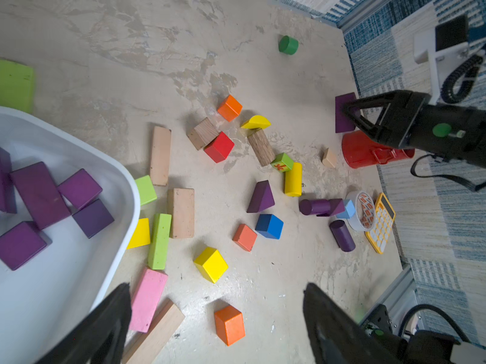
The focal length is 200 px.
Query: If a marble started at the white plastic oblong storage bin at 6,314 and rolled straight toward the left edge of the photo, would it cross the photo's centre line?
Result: no
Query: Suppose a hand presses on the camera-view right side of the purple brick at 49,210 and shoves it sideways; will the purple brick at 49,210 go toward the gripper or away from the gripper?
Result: away from the gripper
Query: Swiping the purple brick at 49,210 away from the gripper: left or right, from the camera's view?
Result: left
